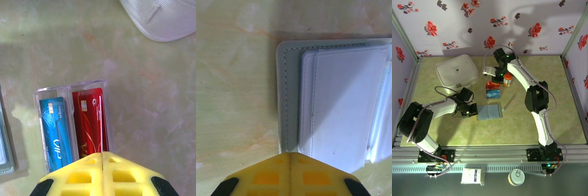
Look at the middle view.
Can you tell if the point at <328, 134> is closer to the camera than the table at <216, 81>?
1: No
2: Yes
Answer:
1
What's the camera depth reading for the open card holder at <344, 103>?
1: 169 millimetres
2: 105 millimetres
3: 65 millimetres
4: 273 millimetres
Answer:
2
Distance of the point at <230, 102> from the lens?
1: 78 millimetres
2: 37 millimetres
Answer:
1
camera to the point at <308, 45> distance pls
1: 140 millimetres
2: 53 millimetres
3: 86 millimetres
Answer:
3
